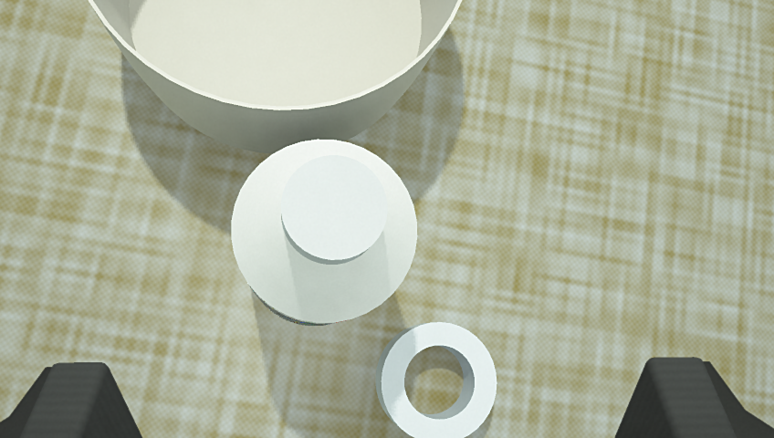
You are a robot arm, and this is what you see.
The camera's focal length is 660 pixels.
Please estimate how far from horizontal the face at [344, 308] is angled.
54°
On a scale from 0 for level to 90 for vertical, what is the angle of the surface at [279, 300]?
54°
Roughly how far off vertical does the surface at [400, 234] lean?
36°
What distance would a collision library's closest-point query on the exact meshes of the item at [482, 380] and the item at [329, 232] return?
2.1 cm
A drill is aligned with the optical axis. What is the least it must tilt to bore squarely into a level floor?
13°
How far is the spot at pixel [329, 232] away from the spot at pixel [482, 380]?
14.2 cm
